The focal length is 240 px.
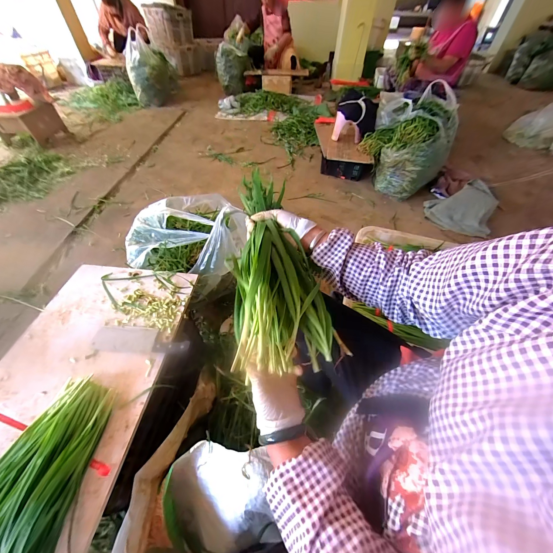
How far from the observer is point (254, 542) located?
19.72 inches

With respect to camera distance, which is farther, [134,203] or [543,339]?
[134,203]

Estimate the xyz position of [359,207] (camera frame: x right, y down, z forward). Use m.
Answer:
(0.606, -0.506, 1.759)

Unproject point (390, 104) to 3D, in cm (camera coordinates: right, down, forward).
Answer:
(84.4, -127.3, 177.4)

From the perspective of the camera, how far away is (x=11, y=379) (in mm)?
588

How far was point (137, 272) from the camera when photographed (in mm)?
801

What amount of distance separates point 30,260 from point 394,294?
1.775m

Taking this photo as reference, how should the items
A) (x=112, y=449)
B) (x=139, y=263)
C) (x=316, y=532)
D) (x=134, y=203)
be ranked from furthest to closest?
(x=134, y=203)
(x=139, y=263)
(x=112, y=449)
(x=316, y=532)

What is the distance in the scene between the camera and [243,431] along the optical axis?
2.136 feet

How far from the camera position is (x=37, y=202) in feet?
5.443

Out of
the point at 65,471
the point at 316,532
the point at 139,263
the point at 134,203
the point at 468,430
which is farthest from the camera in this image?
the point at 134,203

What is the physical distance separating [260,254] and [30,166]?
263.1 cm

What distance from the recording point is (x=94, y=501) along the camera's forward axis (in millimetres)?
450

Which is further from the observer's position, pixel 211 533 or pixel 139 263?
pixel 139 263

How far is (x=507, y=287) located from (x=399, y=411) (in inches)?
9.00

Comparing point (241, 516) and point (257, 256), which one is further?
point (241, 516)

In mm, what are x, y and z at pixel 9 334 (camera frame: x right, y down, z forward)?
(-1093, 236, 980)

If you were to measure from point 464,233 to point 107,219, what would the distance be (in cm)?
238.3

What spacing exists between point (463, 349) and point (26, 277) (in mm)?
1770

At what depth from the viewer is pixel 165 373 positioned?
0.631 m

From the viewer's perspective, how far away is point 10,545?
1.217 ft

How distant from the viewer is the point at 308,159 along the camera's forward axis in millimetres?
2396

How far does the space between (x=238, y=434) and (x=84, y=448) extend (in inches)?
13.46
